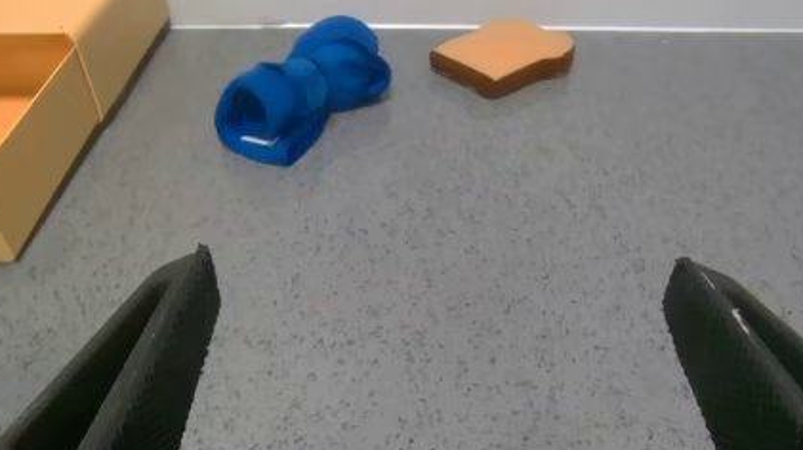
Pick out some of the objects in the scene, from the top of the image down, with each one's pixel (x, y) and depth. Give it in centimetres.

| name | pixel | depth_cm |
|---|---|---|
| toy bread slice | [500, 58] | 53.5 |
| blue cloth | [271, 113] | 43.2 |

